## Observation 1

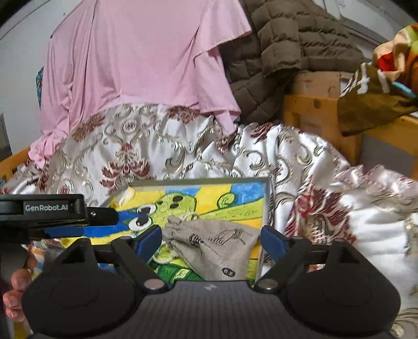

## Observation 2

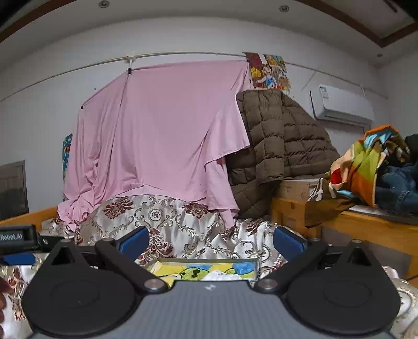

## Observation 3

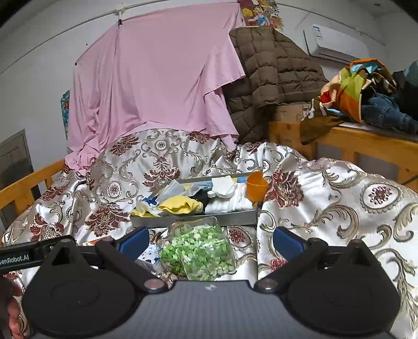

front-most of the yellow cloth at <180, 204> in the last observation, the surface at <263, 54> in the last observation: yellow cloth at <180, 204> in the last observation
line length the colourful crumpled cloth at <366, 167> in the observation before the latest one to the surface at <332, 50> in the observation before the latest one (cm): 216.4
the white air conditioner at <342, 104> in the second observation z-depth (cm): 131.6
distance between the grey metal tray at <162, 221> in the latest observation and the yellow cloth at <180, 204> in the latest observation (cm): 8.2
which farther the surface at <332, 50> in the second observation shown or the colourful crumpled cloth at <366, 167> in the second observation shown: surface at <332, 50> in the second observation shown
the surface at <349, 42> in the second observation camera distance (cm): 146.6
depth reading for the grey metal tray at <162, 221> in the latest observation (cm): 47.8
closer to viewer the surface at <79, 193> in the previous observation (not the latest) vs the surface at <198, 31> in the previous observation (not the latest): surface at <79, 193> in the previous observation (not the latest)
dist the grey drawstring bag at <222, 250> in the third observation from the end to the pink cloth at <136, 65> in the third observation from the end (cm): 96.6
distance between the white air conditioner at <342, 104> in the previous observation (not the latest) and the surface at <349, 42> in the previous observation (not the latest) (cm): 119.7
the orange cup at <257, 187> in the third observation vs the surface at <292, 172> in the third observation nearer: orange cup at <257, 187> in the third observation
